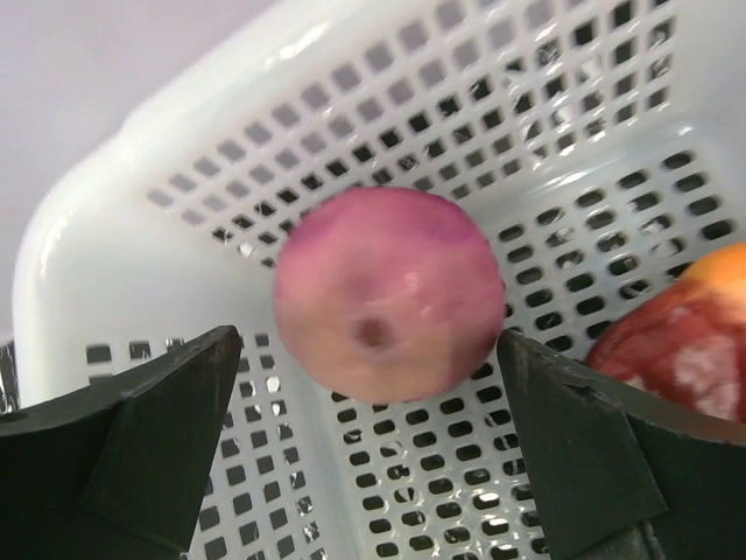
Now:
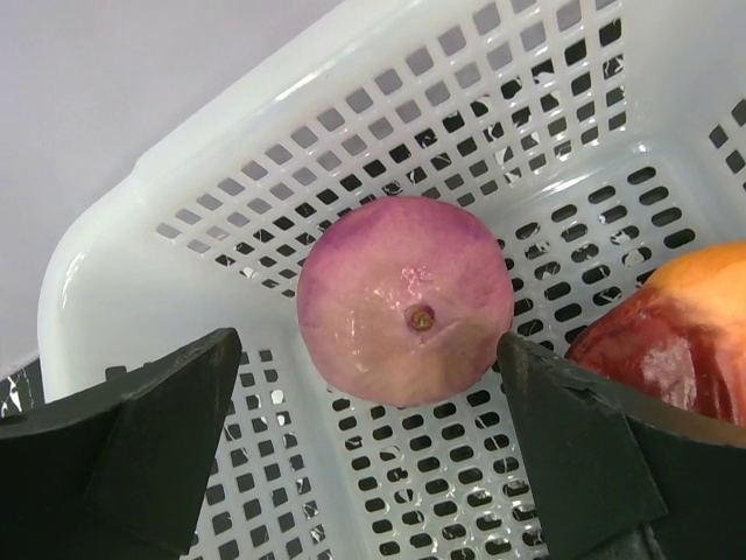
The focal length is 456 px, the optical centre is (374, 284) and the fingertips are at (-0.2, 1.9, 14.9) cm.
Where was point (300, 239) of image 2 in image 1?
[303, 215]
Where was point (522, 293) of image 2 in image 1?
[541, 283]
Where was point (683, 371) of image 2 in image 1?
[724, 372]
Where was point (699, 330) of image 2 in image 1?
[742, 329]
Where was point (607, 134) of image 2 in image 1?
[644, 114]
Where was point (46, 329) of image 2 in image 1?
[22, 303]
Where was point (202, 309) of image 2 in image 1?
[196, 287]
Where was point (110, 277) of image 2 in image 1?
[95, 246]
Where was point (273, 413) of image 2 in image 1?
[268, 402]
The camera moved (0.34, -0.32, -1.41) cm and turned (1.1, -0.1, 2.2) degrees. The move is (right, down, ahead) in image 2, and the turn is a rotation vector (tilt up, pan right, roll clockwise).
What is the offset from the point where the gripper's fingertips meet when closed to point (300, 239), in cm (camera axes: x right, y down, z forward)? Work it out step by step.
Same point in image 1: (303, 215)
Lens distortion: small
With the camera's turn undone = (303, 215) rotated by (-1.1, 0.1, -2.2) degrees = (302, 227)
Shift in y = 227 - 239 = -12 px
Pixels from centre = 227 - 284 = -57 px
Depth = (focal length * move down - pixels from centre * move ahead) / shift = (456 * (-0.32) - (-57) * (-1.41)) / (-12) = (-145.92 - 80.37) / (-12) = -226.29 / (-12) = 18.9 cm
Right of the camera = (x - centre x) * depth / focal length = (300 - 374) * 18.9 / 456 = -3.1 cm
Down from the camera = (y - centre y) * depth / focal length = (239 - 284) * 18.9 / 456 = -1.9 cm
Offset = (right, down, depth) - fingertips = (-3.1, -1.9, 18.9) - (-0.2, 1.9, 14.9) = (-2.9, -3.8, 4.0) cm
Would closing now pinch that exact spot? no
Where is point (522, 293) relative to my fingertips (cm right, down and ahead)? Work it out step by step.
Same point in image 1: (541, 283)
Lens distortion: small
With the camera's turn undone = (541, 283) rotated by (-1.1, 0.1, -2.2) degrees = (542, 285)
Shift in x = 542 - 522 = 20 px
Pixels from centre = 542 - 374 = 168 px
Depth = (focal length * move right - pixels from centre * move ahead) / shift = (456 * 0.34 - 168 * (-1.41)) / 20 = (155.04 - (-236.88)) / 20 = 391.92 / 20 = 19.6 cm
Right of the camera = (x - centre x) * depth / focal length = (522 - 374) * 19.6 / 456 = 6.4 cm
Down from the camera = (y - centre y) * depth / focal length = (293 - 284) * 19.6 / 456 = 0.4 cm
Offset = (right, down, depth) - fingertips = (6.4, 0.4, 19.6) - (-0.2, 1.9, 14.9) = (6.6, -1.5, 4.7) cm
Would closing now pinch that exact spot? no
